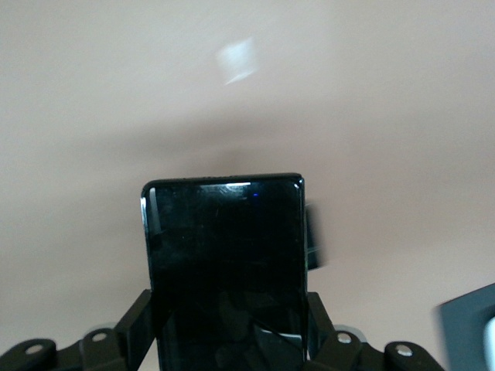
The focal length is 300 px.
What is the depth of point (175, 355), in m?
0.137
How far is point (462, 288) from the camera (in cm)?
40.9
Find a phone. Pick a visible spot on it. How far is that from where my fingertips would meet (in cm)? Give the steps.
Where the fingertips would meet: at (231, 302), depth ≈ 16.4 cm
Phone: at (226, 237), depth ≈ 12.9 cm
Forward = object depth - fingertip depth = 12.9 - 16.4 = -3.5 cm
Right of the fingertips ≈ 0.0 cm
Down from the fingertips ≈ -4.1 cm
Straight-line distance = sqrt(forward^2 + right^2 + down^2) = sqrt((-3.5)^2 + 0.0^2 + (-4.1)^2) = 5.4 cm
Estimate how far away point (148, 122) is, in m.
0.292
